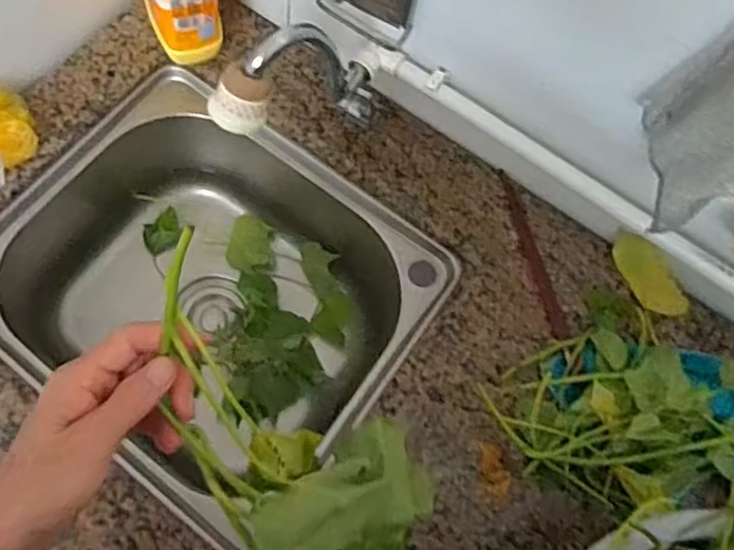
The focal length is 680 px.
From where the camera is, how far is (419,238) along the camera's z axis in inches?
29.06

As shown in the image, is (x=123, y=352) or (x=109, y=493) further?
(x=109, y=493)

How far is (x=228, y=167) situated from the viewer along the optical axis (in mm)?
861

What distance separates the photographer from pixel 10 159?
66.5cm

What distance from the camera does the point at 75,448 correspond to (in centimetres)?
33.6

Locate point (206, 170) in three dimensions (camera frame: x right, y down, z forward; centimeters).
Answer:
(-21.5, -14.0, 85.9)

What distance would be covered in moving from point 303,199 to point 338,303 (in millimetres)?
144

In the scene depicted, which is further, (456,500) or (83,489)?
(456,500)

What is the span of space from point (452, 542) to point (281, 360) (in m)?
0.28

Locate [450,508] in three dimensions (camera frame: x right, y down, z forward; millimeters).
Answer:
(67, 199, 642)

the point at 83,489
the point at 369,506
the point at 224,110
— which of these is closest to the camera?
the point at 83,489

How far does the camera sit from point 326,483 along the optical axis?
1.258 feet

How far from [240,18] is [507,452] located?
22.15 inches

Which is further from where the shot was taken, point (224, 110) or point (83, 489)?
point (224, 110)

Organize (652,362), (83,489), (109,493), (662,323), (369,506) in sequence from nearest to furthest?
(83,489), (369,506), (109,493), (652,362), (662,323)

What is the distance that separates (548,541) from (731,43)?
0.43m

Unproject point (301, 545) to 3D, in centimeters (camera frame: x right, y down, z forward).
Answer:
(-3.8, 13.8, 37.7)

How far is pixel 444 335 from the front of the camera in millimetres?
692

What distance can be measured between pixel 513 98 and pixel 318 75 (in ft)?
0.75

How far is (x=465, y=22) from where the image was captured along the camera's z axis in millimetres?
660

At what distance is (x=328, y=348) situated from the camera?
2.761 ft

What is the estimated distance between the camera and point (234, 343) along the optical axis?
2.698ft

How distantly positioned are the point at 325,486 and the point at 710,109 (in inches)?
15.09
